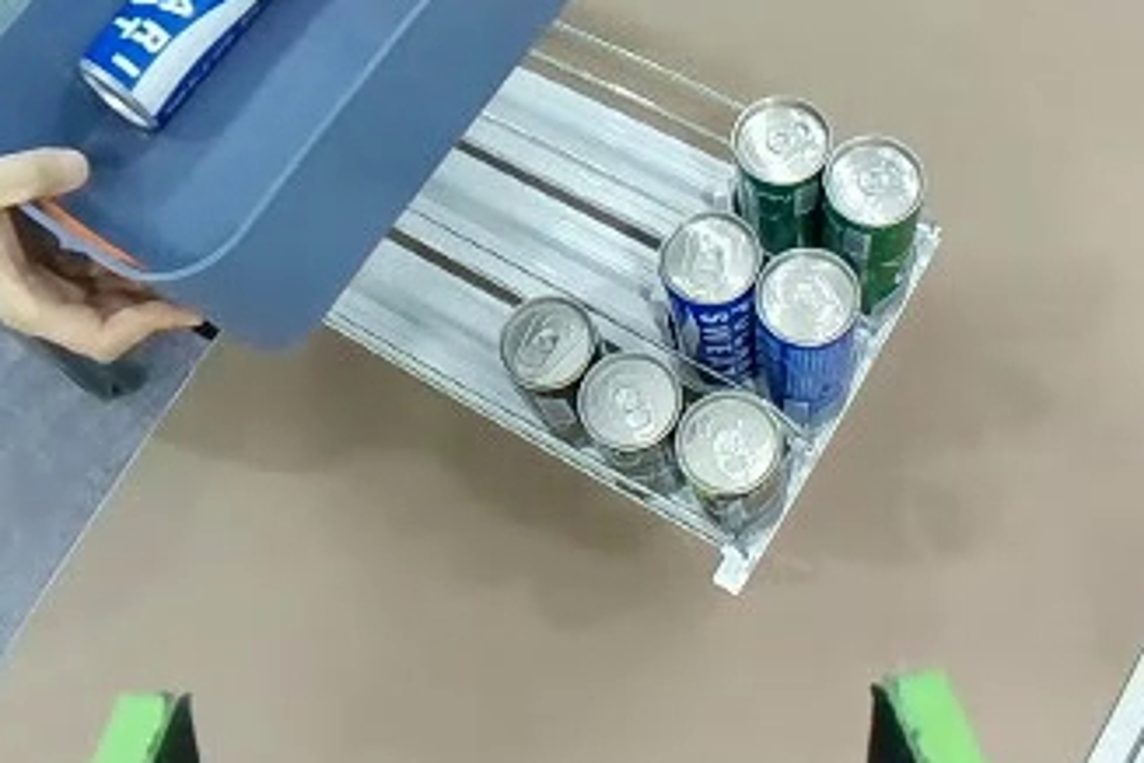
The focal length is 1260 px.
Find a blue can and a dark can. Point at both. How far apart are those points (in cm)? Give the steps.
Blue can: at (148, 61), depth ≈ 59.9 cm
Dark can: at (708, 267), depth ≈ 61.7 cm
Offset in the image plane ≈ 29.6 cm
Depth offset = 61.7 - 59.9 = 1.8 cm
Total distance = √(offset in the image plane² + depth offset²) = √(29.6² + 1.8²) = 29.7 cm
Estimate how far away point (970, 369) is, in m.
0.716
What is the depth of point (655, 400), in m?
0.614
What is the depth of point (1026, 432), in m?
0.696
